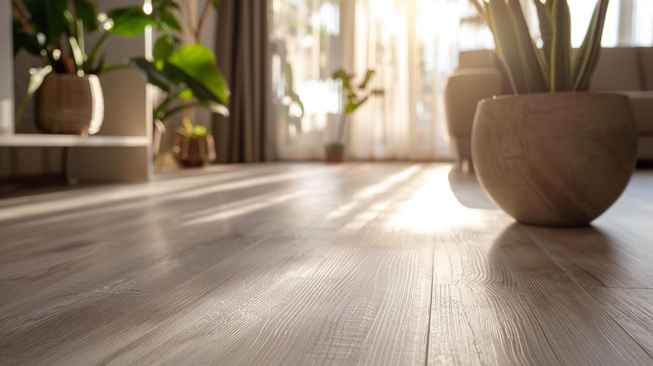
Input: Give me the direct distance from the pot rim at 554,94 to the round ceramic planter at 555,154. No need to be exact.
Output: ~0.1 meters.
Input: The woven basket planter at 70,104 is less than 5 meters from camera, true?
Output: Yep.
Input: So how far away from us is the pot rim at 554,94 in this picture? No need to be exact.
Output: ~1.3 meters.
